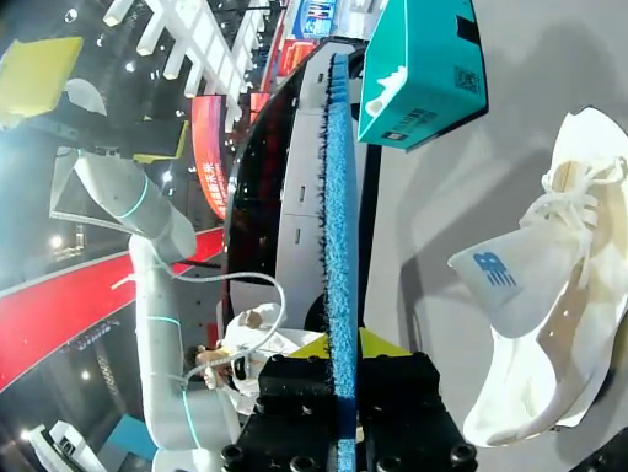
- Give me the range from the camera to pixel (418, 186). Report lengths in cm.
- The distance from the camera to pixel (418, 186) is 57 centimeters.
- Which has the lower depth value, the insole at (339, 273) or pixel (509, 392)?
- Between the insole at (339, 273) and pixel (509, 392), the one that comes first in depth is the insole at (339, 273).
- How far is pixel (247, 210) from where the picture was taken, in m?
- From the lens, pixel (247, 210) is about 2.70 meters away.
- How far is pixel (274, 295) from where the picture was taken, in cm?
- The distance from the camera to pixel (274, 295) is 275 centimeters.
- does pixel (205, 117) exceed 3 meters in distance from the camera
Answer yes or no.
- Yes.
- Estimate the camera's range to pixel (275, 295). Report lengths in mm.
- Along the camera's viewing axis, pixel (275, 295) is 2754 millimeters out.
